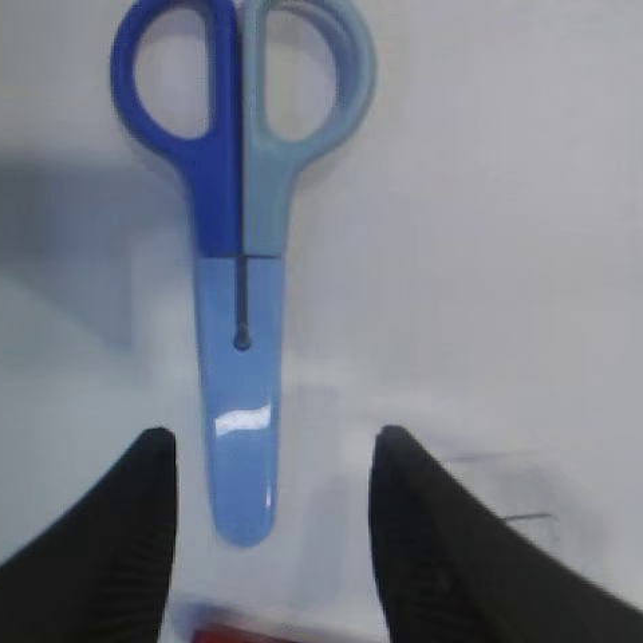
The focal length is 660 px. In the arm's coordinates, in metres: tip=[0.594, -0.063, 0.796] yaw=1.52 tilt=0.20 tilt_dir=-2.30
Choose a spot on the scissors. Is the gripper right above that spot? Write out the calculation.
Scissors: pixel (240, 268)
Where the gripper would land: (291, 406)
Error right in the picture ≈ -0.012 m
Error up in the picture ≈ 0.032 m
Picture right, in the arm's axes = (cos(yaw), sin(yaw)) = (cos(1.52), sin(1.52)) = (0.051, 0.999)
Picture up, in the arm's axes = (-sin(yaw), cos(yaw)) = (-0.999, 0.051)
Move = error right * picture right + error up * picture up = -0.012 * (0.051, 0.999) + 0.032 * (-0.999, 0.051) = (-0.033, -0.010) m
New position = tip + move = (0.594, -0.063) + (-0.033, -0.010) = (0.561, -0.073) m
Length of the move = sqrt((-0.033)^2 + (-0.010)^2) = 0.034 m
Lined up (within 0.02 m)? 0.034 >= 0.02, so no
